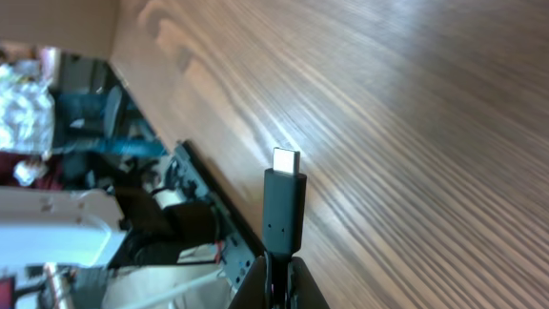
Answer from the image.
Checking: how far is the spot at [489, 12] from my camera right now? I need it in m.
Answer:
0.216 m
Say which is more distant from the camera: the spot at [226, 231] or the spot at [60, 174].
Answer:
The spot at [60, 174]
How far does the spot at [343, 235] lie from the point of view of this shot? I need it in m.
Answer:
0.314 m
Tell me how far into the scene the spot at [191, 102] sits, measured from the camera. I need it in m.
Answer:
0.503 m
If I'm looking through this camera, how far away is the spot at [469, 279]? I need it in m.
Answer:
0.235 m
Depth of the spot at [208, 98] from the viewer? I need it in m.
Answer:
0.467 m
